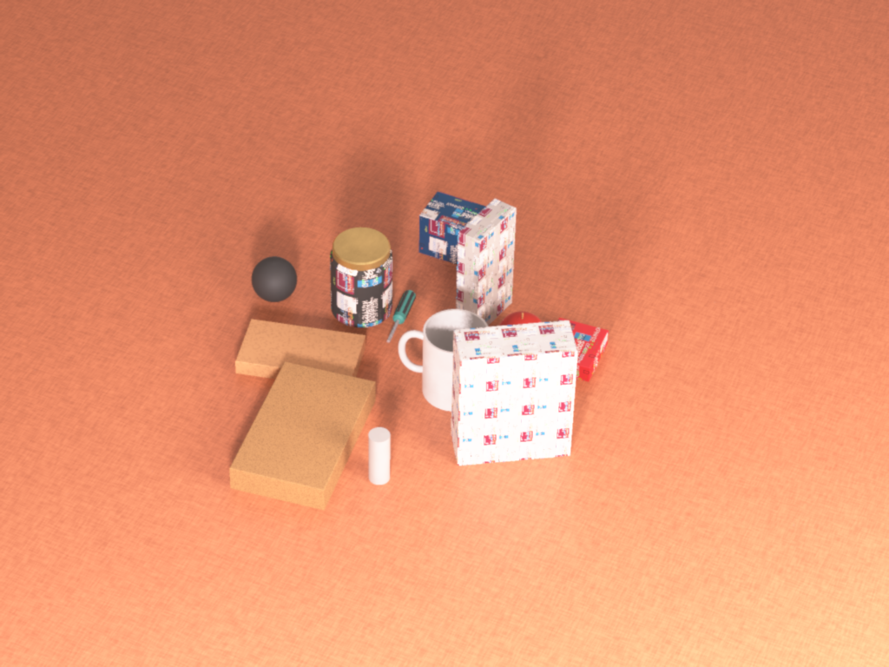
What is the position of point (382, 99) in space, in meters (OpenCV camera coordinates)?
(-0.099, -0.375, 4.046)

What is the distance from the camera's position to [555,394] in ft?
11.068

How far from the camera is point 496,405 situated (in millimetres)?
3371

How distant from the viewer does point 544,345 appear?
3333 mm

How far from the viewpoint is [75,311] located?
3.657 metres

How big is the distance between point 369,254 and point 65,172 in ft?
1.940

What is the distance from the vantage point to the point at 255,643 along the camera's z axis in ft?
10.495

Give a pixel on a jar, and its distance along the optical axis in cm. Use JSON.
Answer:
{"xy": [361, 277], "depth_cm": 357.0}

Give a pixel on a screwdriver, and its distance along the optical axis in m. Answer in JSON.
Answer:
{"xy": [402, 310], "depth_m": 3.644}

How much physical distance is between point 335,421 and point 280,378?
0.116 m

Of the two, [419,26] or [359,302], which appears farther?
[419,26]

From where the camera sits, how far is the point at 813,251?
378.6 centimetres

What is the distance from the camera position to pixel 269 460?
3.384m

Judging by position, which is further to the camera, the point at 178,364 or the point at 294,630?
the point at 178,364

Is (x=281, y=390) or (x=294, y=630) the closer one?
(x=294, y=630)

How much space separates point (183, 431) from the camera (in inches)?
136.97

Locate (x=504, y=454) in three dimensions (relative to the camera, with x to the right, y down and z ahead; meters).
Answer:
(0.082, 0.165, 3.437)

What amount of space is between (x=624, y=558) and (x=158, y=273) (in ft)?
2.833

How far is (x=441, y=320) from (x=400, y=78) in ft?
2.293
